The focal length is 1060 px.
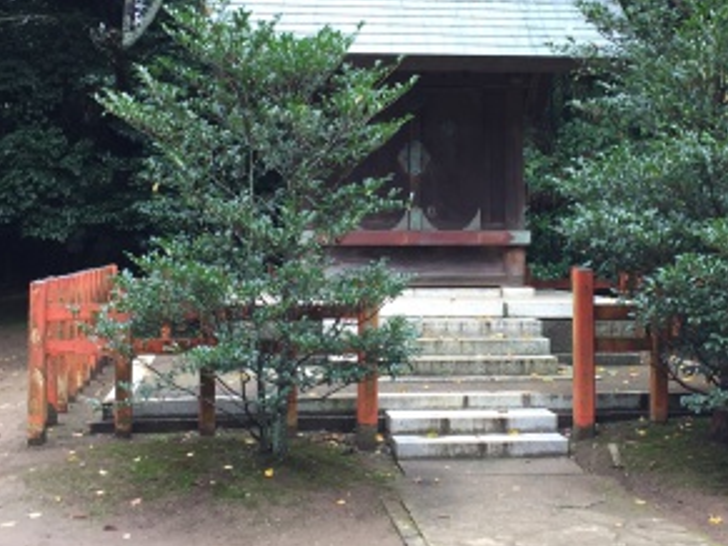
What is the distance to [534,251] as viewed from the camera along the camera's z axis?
47.0 feet

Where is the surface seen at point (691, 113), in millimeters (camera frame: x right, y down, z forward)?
(2467, -1195, 7839)

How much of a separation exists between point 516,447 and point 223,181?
117 inches

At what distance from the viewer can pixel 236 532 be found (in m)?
6.52

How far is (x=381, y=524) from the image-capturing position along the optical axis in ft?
21.9

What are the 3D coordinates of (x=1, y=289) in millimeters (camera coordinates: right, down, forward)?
(-8790, 363, 26349)

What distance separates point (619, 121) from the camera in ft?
28.2

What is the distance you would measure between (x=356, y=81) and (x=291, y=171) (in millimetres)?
754

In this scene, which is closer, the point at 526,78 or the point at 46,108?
the point at 526,78

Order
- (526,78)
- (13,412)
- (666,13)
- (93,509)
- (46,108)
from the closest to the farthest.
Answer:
(93,509) < (666,13) < (13,412) < (526,78) < (46,108)

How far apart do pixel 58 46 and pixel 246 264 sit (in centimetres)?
1357

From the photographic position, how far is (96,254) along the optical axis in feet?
72.9

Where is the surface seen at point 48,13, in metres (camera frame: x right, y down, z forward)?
(-5.68, -4.68, 19.19)

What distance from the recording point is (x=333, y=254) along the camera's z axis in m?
12.6

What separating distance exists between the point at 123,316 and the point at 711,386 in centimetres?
457

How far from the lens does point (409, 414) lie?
841 cm

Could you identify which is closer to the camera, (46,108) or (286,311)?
(286,311)

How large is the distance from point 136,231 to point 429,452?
12.9m

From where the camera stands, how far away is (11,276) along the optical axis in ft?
87.9

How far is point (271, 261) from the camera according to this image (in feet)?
24.0

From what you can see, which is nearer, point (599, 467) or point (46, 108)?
point (599, 467)

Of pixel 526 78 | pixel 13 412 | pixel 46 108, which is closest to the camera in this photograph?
pixel 13 412

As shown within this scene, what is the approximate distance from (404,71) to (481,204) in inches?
77.0
